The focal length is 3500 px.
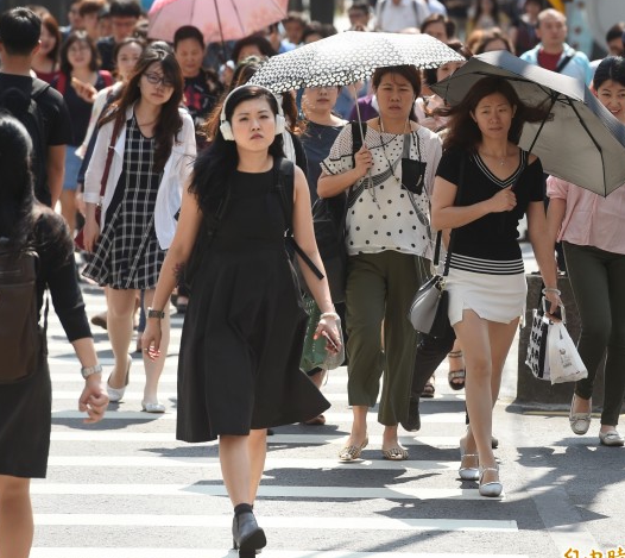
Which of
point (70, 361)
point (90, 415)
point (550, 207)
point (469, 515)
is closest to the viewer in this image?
point (90, 415)

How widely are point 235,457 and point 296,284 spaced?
889 millimetres

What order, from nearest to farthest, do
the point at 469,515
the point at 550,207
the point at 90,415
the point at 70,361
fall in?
1. the point at 90,415
2. the point at 469,515
3. the point at 550,207
4. the point at 70,361

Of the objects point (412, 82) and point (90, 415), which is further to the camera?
point (412, 82)

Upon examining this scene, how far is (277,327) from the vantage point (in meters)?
13.5

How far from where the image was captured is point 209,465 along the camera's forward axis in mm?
17035

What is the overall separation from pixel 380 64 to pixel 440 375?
671 cm

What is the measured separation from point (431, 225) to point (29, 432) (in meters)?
4.98

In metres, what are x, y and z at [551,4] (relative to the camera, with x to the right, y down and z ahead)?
(2.47, -2.84, 36.18)

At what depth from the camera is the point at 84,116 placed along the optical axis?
97.4 ft

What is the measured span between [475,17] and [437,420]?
130 ft

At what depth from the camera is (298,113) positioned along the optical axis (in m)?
20.8

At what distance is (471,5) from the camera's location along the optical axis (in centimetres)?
6760

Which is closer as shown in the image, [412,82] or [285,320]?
[285,320]

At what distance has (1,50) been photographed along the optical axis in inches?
695

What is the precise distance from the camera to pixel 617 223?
1776 centimetres

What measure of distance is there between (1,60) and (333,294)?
6.82ft

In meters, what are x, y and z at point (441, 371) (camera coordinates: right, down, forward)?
(0.85, 0.61, 22.99)

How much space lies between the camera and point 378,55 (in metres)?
16.4

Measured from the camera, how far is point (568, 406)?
65.5ft

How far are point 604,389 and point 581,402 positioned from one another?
1.19 meters

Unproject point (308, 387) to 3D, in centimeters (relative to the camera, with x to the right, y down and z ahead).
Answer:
(-2, 42, 1371)

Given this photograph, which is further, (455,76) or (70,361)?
(70,361)
